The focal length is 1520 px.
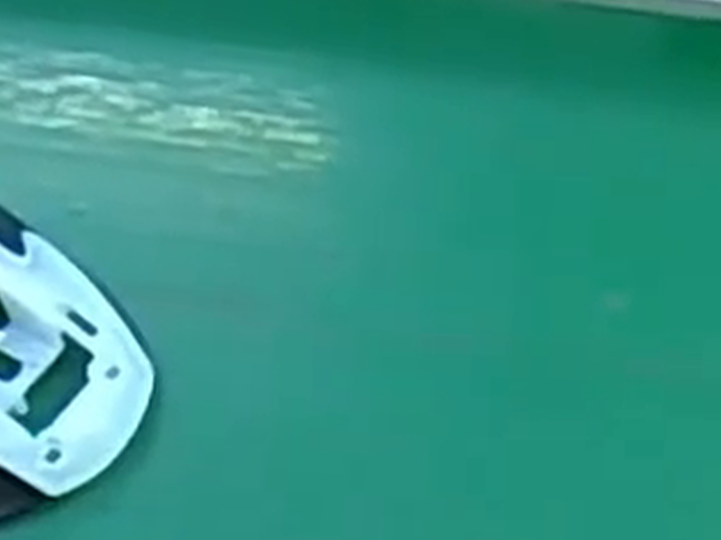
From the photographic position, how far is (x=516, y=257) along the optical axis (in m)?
0.420

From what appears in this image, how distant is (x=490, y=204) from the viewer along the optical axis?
423 mm

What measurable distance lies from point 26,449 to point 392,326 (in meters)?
0.096

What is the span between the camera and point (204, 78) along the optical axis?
0.438 meters

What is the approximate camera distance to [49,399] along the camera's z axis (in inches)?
14.78

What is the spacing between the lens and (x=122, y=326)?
381mm

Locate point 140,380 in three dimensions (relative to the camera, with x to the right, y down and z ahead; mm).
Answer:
(-50, 26, 378)

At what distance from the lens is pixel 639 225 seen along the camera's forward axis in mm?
423

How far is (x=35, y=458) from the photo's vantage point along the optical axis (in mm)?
363

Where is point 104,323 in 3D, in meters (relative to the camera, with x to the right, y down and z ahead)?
(-0.058, 0.012, 0.378)

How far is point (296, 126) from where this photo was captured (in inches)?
16.81

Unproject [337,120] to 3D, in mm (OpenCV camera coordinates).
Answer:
(-6, -42, 429)

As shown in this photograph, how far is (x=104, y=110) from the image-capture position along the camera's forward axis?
43.1cm
